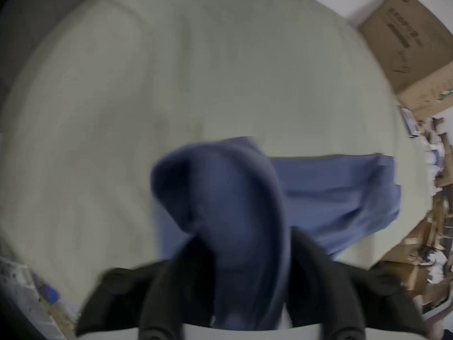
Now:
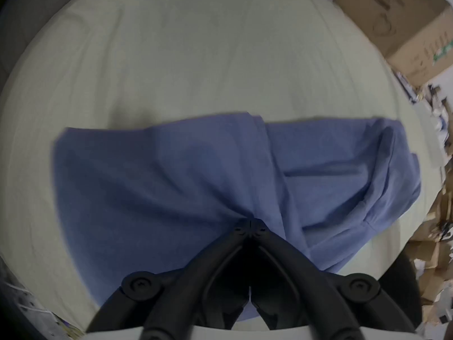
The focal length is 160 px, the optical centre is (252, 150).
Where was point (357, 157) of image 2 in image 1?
[355, 185]
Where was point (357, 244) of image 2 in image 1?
[348, 242]
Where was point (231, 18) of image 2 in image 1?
[280, 55]
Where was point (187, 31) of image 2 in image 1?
[249, 64]
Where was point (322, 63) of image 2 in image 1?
[343, 105]
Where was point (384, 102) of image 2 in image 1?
[384, 137]
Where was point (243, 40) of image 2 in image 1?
[291, 81]
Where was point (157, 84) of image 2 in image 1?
[233, 113]
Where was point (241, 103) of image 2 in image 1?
[290, 138]
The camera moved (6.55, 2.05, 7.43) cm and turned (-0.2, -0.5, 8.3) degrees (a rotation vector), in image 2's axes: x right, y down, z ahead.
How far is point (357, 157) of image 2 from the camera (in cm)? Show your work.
Same point in image 1: (355, 185)
Lens distortion: too large to triangulate
Depth ≈ 17.2 cm
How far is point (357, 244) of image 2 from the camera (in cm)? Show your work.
Same point in image 1: (348, 242)
Lens distortion: too large to triangulate
Depth ≈ 14.7 cm
